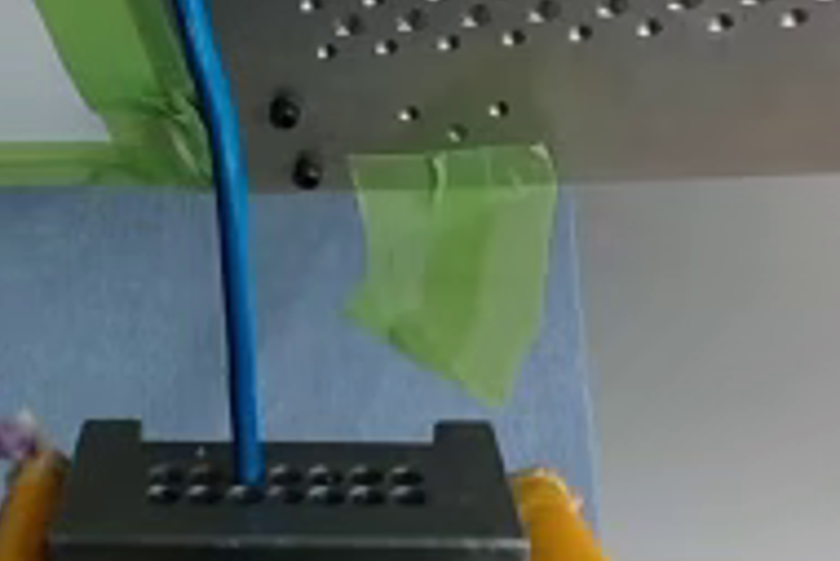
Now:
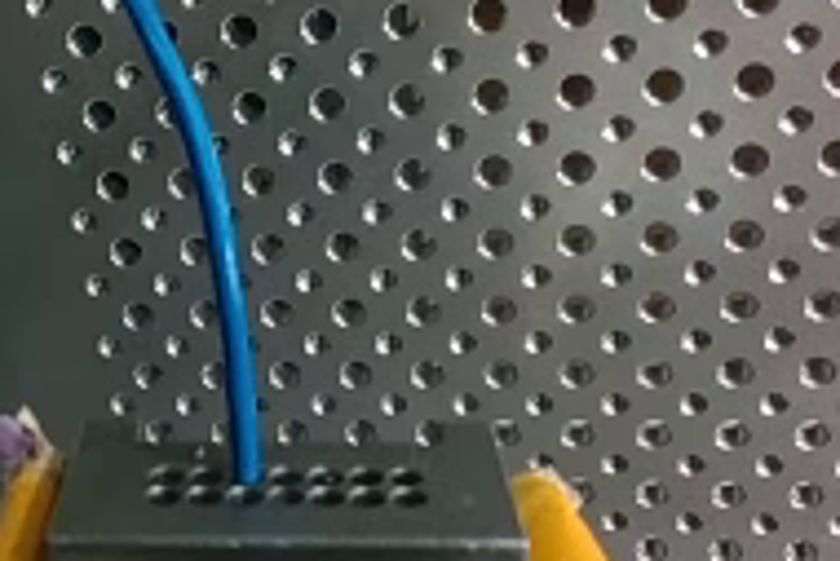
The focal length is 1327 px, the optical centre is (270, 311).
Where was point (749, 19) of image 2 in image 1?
out of view
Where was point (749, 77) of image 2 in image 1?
out of view
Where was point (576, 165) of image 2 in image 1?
out of view
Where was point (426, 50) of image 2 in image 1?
out of view
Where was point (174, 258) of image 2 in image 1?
out of view
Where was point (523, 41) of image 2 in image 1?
out of view
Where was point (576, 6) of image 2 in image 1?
out of view
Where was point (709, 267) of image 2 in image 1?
out of view
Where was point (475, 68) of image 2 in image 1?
out of view
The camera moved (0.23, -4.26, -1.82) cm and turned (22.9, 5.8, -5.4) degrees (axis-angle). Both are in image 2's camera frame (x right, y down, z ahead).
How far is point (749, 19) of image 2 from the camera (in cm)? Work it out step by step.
Same point in image 1: out of view, so can't triangulate
Depth ≈ 30.3 cm
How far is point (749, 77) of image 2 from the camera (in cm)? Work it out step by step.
Same point in image 1: out of view, so can't triangulate
Depth ≈ 31.4 cm
